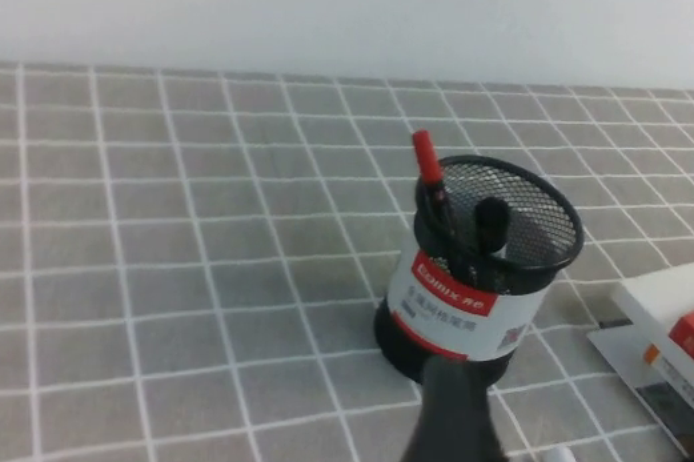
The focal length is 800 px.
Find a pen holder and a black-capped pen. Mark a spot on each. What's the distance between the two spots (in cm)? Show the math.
Pen holder: at (486, 264), depth ≈ 39.5 cm
Black-capped pen: at (492, 221), depth ≈ 40.1 cm
Difference across the image ≈ 2.1 cm
Depth difference = 40.1 - 39.5 = 0.6 cm
Straight-line distance = √(difference across the image² + depth difference²) = √(2.1² + 0.6²) = 2.2 cm
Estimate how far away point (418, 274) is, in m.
0.421
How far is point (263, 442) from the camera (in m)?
0.402
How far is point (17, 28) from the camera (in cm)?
57.9
